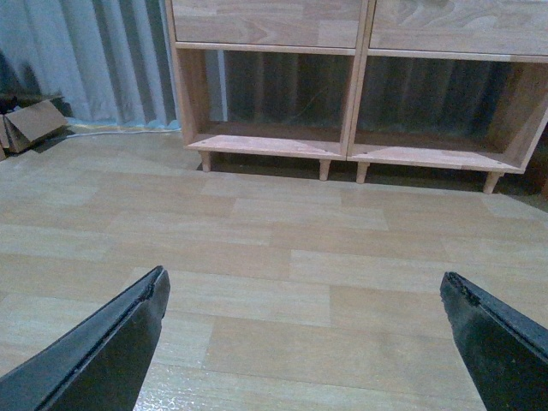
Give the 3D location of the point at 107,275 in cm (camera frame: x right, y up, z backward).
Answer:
(-40.5, -15.8, -82.8)

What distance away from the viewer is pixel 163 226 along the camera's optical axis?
1002 mm

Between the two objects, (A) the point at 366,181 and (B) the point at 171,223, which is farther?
(A) the point at 366,181

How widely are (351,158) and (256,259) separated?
1.782ft

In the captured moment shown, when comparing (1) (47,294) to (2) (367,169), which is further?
(2) (367,169)

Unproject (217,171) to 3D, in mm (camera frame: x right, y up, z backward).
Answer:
(-216, 150, -1324)

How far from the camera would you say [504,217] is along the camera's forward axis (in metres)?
1.087

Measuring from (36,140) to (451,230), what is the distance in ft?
5.417

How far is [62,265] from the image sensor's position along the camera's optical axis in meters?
0.856

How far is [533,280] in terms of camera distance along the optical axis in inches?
33.34

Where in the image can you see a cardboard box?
(30,124)

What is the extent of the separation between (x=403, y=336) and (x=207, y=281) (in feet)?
1.490

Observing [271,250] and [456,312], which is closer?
[456,312]

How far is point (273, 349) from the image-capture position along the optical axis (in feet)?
2.203

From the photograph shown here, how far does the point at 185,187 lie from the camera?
47.56 inches

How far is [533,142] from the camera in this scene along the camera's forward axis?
1.069 meters

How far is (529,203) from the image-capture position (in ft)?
3.840

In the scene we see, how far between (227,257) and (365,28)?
73.9 cm
